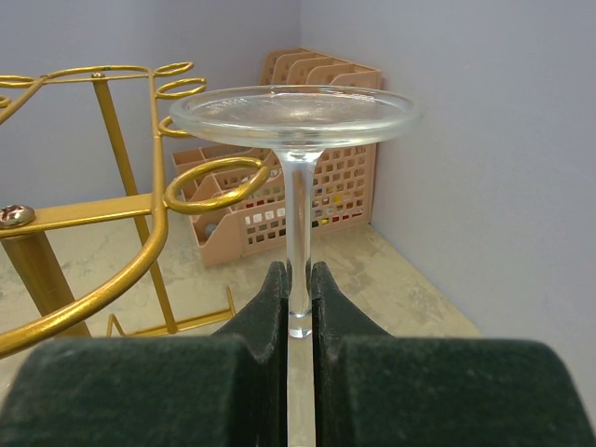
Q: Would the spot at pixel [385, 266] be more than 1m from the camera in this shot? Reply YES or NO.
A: NO
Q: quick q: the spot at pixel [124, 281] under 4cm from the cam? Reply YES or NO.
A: NO
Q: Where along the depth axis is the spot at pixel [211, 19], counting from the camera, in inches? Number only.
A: 28.5
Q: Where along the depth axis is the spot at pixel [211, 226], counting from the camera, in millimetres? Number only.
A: 653
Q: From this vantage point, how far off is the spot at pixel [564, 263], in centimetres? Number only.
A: 35.7
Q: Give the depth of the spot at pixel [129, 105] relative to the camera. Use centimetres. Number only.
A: 74.7
